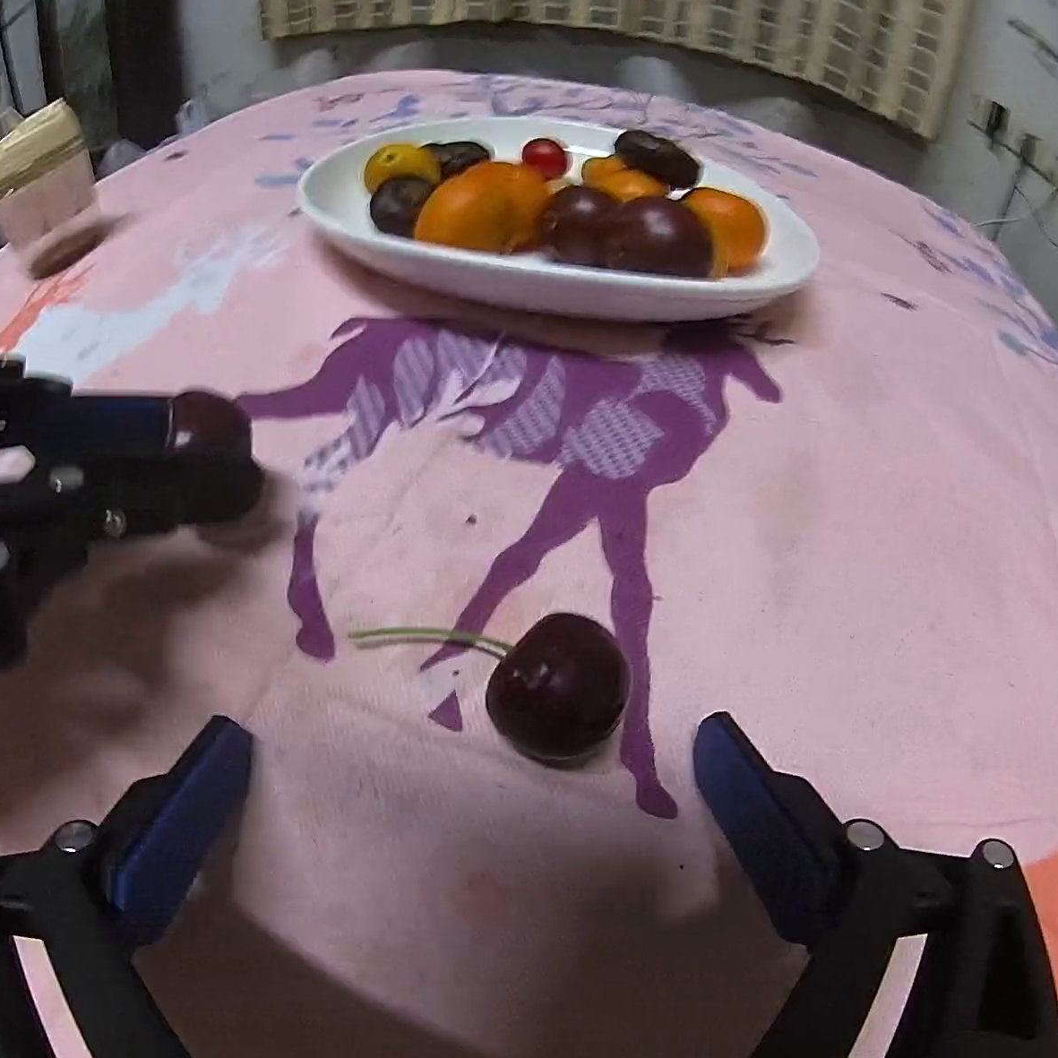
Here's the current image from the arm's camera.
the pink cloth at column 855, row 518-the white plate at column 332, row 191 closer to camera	the pink cloth
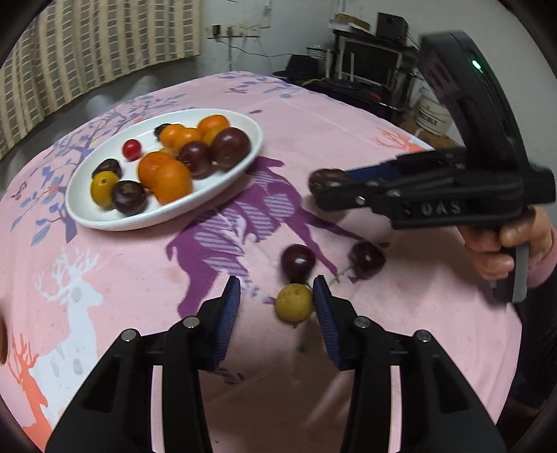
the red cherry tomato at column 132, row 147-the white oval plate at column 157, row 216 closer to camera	the white oval plate
